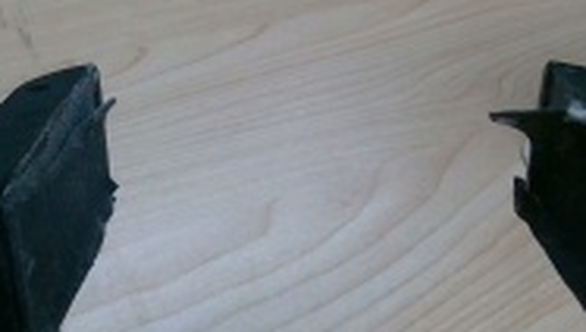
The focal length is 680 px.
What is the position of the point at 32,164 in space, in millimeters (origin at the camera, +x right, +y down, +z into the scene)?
(-31, 0, 80)

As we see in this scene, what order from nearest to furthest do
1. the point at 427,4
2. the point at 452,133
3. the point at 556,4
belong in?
the point at 452,133 < the point at 427,4 < the point at 556,4

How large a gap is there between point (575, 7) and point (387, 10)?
0.447 feet

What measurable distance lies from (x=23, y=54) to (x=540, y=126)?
0.247m

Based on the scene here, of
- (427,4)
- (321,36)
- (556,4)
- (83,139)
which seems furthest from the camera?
(556,4)

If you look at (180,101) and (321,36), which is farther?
(321,36)

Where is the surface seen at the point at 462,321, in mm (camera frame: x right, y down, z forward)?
(63, 57, 258)

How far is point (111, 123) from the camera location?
277mm

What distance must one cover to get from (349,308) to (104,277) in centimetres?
8.7

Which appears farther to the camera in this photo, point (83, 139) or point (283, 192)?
point (283, 192)

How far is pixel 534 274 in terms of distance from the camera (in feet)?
0.920

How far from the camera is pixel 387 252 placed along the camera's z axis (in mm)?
270

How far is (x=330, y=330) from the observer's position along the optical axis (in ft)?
0.794

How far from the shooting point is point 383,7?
0.375 m

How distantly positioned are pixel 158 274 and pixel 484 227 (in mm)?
137

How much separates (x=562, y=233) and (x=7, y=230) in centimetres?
7.4

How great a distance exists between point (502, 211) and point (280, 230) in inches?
4.02

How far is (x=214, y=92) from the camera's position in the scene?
0.303 meters

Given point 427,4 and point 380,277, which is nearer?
point 380,277

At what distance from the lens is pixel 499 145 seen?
1.069ft

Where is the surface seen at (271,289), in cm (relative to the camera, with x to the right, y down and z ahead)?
(-0.8, 4.4, 24.6)

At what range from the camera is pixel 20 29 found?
29.8 cm

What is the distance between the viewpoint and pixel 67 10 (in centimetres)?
31.4
